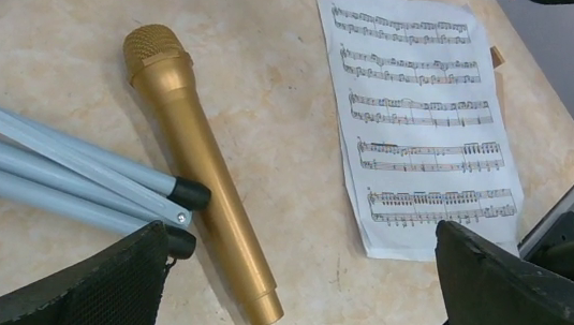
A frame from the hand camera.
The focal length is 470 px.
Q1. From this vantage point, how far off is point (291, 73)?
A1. 44.4 centimeters

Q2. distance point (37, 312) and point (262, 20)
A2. 40.7 centimeters

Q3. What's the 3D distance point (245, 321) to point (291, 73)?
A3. 23.0 centimeters

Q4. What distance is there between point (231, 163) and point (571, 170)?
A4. 48.0 centimeters

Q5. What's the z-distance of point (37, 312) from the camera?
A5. 7.8 centimeters

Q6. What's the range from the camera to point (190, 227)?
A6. 34.4 centimeters

